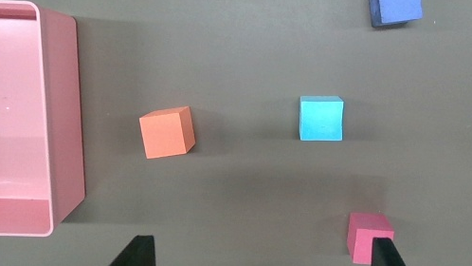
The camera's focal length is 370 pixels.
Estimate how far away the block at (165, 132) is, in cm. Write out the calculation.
True size ≈ 7.3 cm
Opposite edges: (143, 136), (192, 128)
Apparent size = sqrt((192 - 143)^2 + (136 - 128)^2) = 50 px
Depth = focal length * true size / apparent size = 370 * 7.3 / 50 = 54.0 cm
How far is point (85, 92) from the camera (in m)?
0.58
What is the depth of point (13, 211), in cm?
56.4
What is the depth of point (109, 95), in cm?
58.5
